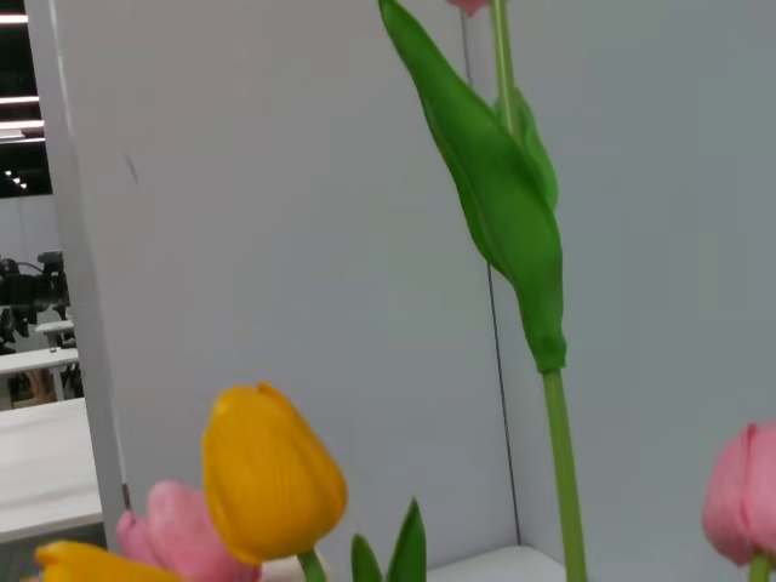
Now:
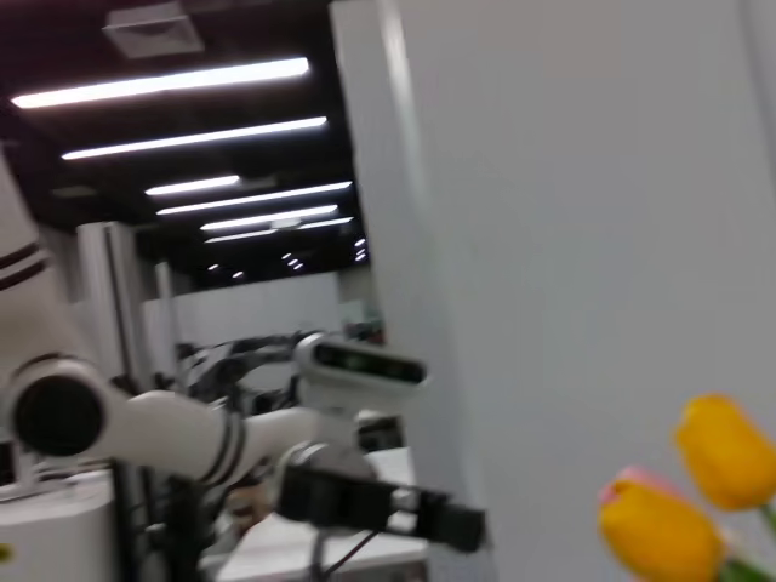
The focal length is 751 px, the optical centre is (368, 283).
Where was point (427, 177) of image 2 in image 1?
[67, 71]
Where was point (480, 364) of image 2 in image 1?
[133, 309]
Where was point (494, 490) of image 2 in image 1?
[144, 456]
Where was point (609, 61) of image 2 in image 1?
out of view
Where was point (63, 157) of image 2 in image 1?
out of view
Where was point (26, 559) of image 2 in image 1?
out of view
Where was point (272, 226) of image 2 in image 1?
out of view
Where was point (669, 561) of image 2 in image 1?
out of view
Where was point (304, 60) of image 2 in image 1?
out of view
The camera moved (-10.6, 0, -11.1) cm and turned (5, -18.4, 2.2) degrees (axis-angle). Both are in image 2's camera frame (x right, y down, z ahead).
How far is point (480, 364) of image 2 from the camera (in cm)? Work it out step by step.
In image 1: (133, 309)
Lens distortion: small
Corrected for the turn = (133, 309) rotated by (-5, 18.4, -2.2) degrees = (383, 377)
Disparity in x = 383 - 480 = -97 px
Pixels from centre = 383 - 368 = 15 px
Depth = (focal length * move right - pixels from centre * move ahead) / disparity = (751 * (-10.6) - 15 * (-11.1)) / (-97) = (-7960.6 - (-166.5)) / (-97) = -7794.1 / (-97) = 80.4 cm
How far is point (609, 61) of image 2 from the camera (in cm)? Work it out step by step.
In image 1: out of view, so can't triangulate
Depth: about 83.8 cm
